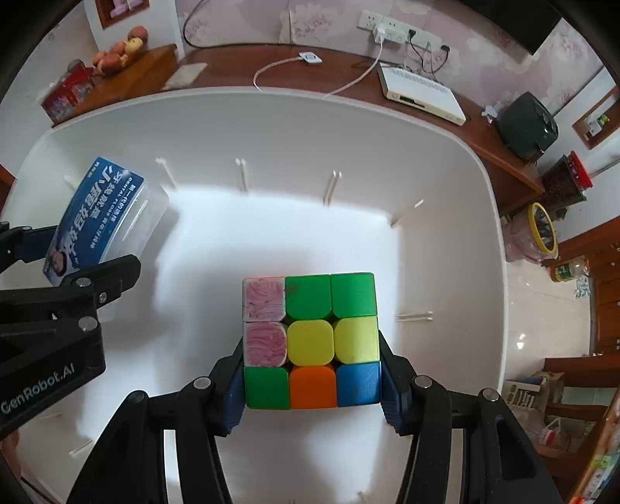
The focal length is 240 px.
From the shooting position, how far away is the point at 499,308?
74mm

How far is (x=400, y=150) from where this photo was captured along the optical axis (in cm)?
10.4

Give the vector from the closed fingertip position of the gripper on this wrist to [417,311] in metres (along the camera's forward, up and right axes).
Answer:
(0.003, 0.015, 0.061)

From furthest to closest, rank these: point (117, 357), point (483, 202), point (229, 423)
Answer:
point (117, 357), point (483, 202), point (229, 423)

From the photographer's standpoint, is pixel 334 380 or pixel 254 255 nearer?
pixel 334 380

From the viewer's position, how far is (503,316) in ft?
0.233

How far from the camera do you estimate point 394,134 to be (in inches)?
3.73

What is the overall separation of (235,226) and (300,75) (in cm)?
74.5

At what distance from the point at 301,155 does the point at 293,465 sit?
0.190 m

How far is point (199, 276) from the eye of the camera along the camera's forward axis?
14.0 cm

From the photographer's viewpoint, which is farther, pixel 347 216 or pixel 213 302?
pixel 347 216

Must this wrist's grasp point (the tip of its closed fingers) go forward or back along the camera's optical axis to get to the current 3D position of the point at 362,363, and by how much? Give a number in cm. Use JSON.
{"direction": "back", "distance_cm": 4.5}

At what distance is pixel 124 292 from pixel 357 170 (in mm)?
172

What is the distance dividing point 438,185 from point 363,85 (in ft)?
2.468

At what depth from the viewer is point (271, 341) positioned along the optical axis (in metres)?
0.085

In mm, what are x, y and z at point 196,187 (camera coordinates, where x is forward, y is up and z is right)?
(148, 62, -84)

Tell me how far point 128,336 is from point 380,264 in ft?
0.596

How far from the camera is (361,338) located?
0.283ft

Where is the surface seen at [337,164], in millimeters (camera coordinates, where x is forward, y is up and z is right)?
(122, 61, 13)

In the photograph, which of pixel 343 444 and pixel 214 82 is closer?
pixel 343 444

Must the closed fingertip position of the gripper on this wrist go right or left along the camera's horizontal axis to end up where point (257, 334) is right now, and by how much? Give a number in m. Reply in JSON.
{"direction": "left", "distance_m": 0.022}

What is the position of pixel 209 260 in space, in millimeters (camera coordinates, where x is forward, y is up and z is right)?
(143, 9, -67)

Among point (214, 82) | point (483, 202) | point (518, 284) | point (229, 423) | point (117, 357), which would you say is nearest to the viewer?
point (229, 423)

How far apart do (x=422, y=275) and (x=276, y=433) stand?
0.133 metres

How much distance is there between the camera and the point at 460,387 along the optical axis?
0.277 feet

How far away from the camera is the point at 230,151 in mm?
116

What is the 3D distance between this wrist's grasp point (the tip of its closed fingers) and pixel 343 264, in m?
0.053
